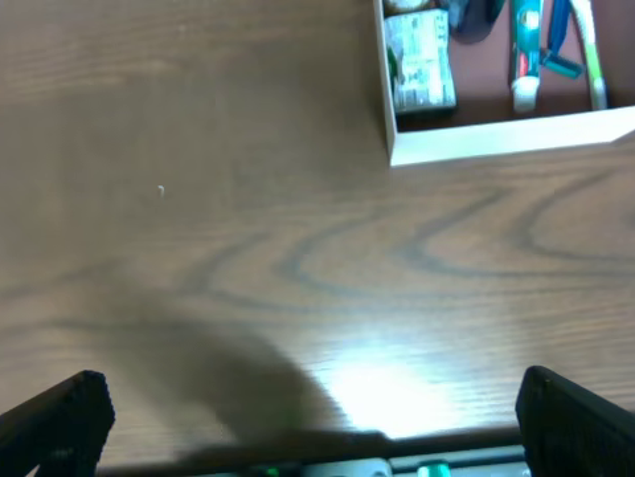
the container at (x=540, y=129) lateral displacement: Right 6.6 in.
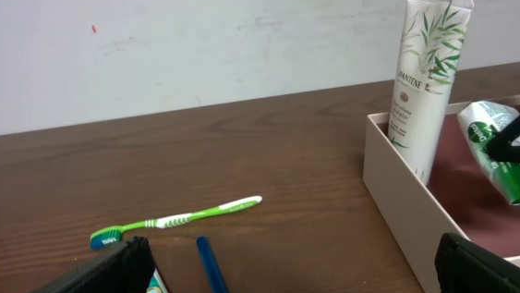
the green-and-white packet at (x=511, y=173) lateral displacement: Right 6.0 in.
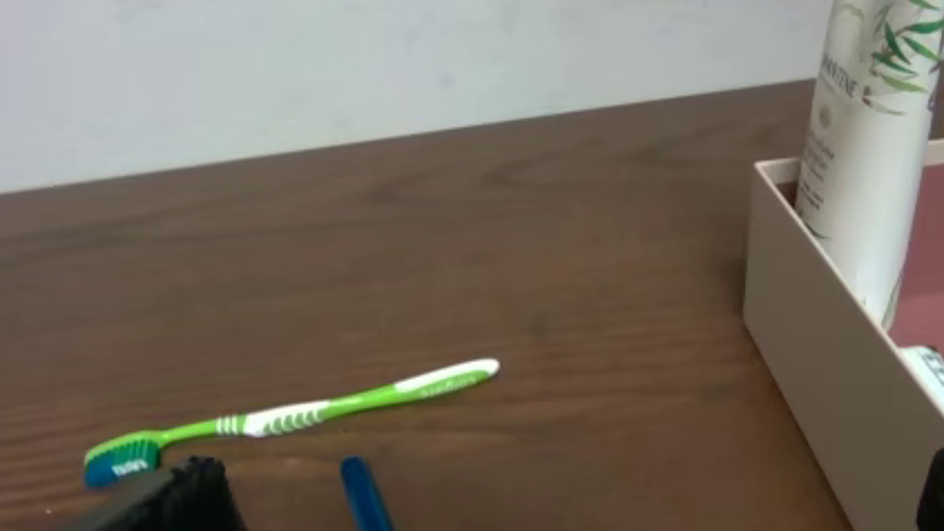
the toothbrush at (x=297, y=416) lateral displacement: Left 4.7 in.
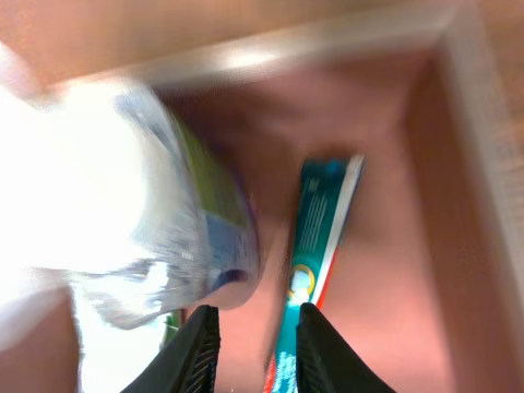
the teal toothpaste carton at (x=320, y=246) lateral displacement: Right 1.4 in.
